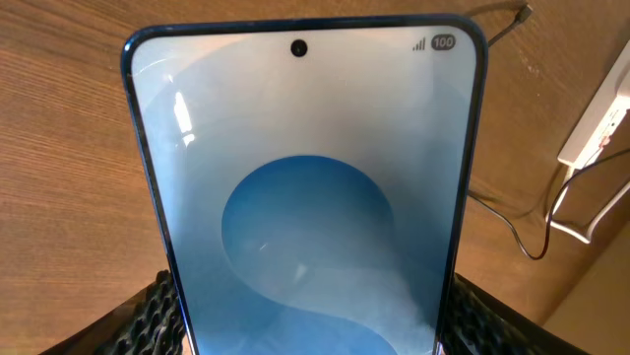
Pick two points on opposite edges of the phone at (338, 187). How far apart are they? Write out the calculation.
True size ≈ 7.4 cm
Opposite edges: (152, 193), (467, 183)
Apparent size = sqrt((467 - 152)^2 + (193 - 183)^2) = 315 px
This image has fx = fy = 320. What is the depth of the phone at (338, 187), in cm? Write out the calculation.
Depth = focal length * true size / apparent size = 320 * 7.4 / 315 = 7.5 cm
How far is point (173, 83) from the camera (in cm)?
6.7
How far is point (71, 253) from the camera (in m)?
0.24
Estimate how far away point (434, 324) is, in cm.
8.9
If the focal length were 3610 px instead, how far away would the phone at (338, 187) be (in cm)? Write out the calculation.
Depth = focal length * true size / apparent size = 3610 * 7.4 / 315 = 84.8 cm
